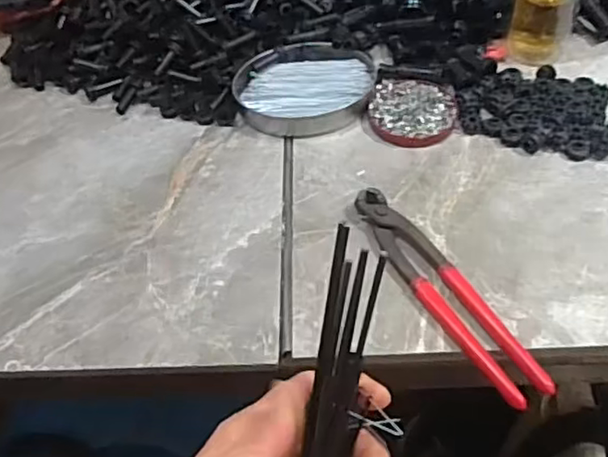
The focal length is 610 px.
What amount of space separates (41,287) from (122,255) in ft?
0.215

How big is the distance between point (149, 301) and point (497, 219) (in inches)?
11.16

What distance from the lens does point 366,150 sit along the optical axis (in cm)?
55.5

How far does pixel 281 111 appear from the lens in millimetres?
579

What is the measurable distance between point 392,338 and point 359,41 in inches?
12.47

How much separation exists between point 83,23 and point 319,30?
25.4 cm

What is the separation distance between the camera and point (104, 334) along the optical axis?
17.80 inches

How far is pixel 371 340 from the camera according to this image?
0.434 meters

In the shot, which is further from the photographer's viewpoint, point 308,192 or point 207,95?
point 207,95

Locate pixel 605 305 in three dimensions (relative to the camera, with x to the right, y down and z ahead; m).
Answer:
(0.216, 0.055, 0.438)

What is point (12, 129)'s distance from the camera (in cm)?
60.1

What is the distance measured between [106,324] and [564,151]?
0.405 m

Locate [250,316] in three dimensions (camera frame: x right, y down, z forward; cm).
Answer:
(-3.9, 6.5, 45.1)

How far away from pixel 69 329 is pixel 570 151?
1.426 ft

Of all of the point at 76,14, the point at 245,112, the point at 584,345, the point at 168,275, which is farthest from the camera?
the point at 76,14

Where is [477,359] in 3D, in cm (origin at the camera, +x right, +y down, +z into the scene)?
(11.8, 8.9, 41.6)

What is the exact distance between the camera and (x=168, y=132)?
1.922 feet

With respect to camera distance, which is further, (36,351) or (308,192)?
(308,192)

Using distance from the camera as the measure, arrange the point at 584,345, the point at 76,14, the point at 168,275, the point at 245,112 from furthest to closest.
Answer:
the point at 76,14
the point at 245,112
the point at 168,275
the point at 584,345

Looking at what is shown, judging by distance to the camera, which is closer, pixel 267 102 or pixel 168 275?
pixel 168 275

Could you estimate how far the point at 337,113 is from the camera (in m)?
0.576

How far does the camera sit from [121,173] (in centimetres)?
55.5

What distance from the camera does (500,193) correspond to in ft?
1.685
